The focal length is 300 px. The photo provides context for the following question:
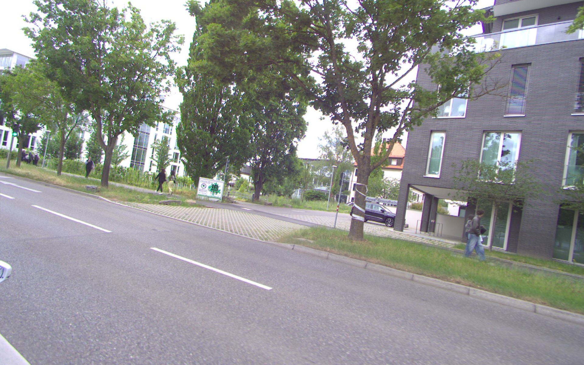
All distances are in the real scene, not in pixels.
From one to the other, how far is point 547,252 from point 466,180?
5.38 metres

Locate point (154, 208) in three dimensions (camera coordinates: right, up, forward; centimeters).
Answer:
(-601, -73, 1298)

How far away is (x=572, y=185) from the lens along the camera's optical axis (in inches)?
459

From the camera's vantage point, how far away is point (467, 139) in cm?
1687

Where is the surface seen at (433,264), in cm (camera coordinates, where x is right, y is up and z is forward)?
(348, -176, 743)

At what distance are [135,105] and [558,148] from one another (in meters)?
22.6

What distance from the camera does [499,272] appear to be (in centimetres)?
837

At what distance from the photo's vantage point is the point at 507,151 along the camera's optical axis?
65.7ft

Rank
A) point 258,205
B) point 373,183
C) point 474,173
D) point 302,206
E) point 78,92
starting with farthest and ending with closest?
1. point 302,206
2. point 373,183
3. point 258,205
4. point 78,92
5. point 474,173

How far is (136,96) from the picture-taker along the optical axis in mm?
19059

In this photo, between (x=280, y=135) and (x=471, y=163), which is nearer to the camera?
(x=471, y=163)

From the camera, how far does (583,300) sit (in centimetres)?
581

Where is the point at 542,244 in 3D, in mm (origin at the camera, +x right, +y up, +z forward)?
(12019, -2488, 14459)

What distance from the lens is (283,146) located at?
25544 mm

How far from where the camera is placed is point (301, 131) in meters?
26.9

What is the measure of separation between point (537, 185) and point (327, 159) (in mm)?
43030

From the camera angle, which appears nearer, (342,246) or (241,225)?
(342,246)

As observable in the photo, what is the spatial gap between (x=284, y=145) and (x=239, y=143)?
4596mm

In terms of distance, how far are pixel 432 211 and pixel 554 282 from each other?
18.9 m

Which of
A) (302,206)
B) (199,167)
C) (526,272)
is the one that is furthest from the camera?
(302,206)

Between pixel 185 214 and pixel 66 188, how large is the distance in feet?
24.6

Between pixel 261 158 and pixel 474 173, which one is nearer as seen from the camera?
pixel 474 173

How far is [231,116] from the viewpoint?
72.9ft
